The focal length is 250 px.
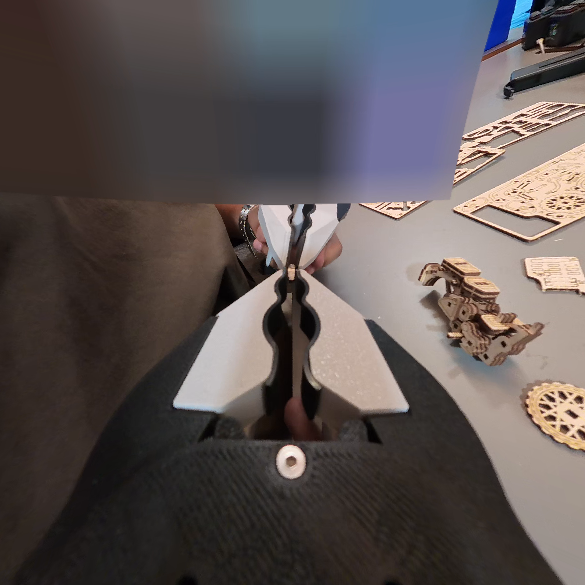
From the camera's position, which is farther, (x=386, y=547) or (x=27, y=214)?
(x=27, y=214)

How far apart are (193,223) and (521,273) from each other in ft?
0.945

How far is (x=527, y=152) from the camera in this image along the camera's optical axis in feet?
0.988

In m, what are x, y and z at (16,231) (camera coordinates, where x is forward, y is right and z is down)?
(0.121, -0.135, -0.030)

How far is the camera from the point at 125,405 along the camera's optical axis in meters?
0.064

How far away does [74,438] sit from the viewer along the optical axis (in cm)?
11.4

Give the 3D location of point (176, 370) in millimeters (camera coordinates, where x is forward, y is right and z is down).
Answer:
(73, -35, 23)

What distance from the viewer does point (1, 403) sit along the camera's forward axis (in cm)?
10.0

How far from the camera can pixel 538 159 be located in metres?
0.283

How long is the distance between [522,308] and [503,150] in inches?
10.16

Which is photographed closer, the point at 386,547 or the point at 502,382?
the point at 386,547

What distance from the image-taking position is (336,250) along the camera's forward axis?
0.236 metres

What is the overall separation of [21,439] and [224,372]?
0.336ft

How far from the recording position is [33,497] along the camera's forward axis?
10.0cm

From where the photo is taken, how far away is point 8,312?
10.9 centimetres

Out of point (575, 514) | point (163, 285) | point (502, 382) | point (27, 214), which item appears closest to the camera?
point (575, 514)

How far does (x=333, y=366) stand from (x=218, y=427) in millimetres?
36

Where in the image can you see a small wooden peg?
(292, 272)
